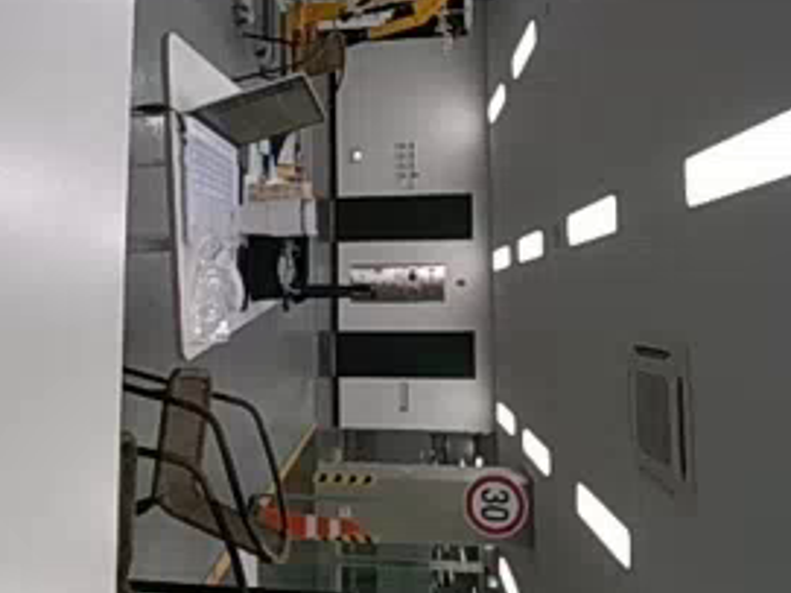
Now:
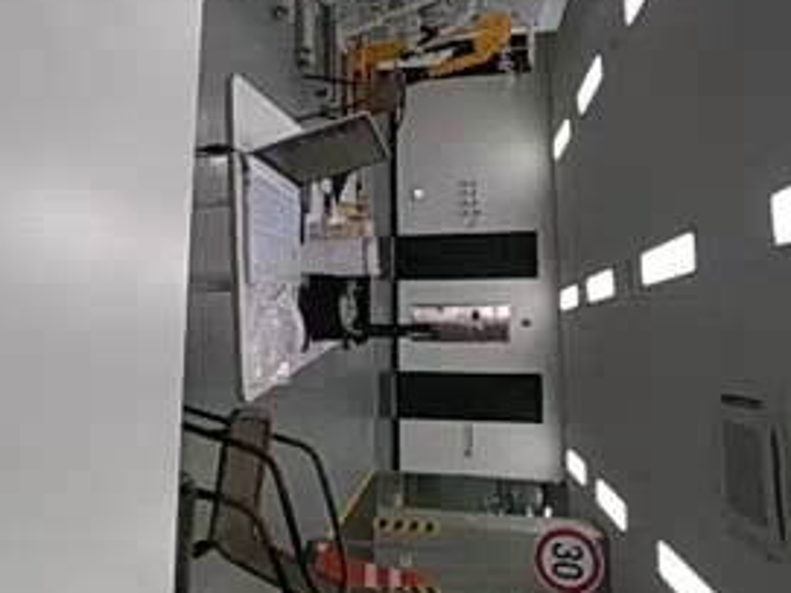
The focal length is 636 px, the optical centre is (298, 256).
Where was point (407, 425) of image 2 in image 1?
[346, 383]
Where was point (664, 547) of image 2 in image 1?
[582, 489]
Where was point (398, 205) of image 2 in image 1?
[338, 168]
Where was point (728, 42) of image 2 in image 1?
[651, 11]
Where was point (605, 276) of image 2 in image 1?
[535, 236]
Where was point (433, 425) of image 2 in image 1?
[371, 382]
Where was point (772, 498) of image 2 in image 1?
[676, 439]
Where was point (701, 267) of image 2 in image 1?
[622, 228]
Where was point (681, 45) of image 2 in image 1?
[609, 13]
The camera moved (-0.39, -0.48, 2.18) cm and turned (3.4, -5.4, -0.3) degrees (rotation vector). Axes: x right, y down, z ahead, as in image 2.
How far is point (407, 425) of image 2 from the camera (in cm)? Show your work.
Same point in image 1: (346, 383)
Lens distortion: small
With the camera's turn undone = (346, 383) rotated by (-3.4, 5.4, 0.3) degrees = (407, 425)
Shift in x = 407 − 407 = 0 px, too small to triangulate
Depth ≈ 1050.9 cm
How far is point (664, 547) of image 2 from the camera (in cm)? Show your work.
Same point in image 1: (582, 489)
Lens distortion: small
With the camera's turn undone = (582, 489) rotated by (-3.4, 5.4, 0.3) degrees = (664, 547)
Shift in x = 664 − 664 = 0 px, too small to triangulate
Depth ≈ 512.2 cm
